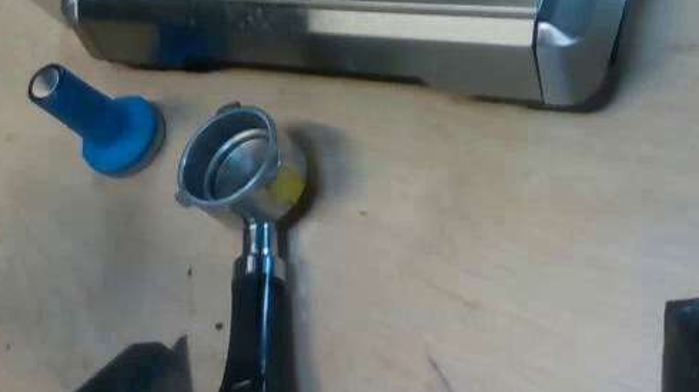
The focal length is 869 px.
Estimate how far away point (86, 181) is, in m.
0.526
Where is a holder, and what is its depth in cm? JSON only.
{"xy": [256, 315], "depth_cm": 41.1}
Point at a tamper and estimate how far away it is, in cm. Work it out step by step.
Location: (99, 123)
Edge pixels: (30, 98), (158, 150)
Span in the image = sqrt((158 - 30)^2 + (150 - 98)^2) = 138 px
Real span: about 7.4 cm
Distance from the camera = focal length * real span / span in the image = 869 * 7.4 / 138 = 46.6 cm
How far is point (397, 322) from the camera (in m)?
0.408
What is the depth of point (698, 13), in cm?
41.6
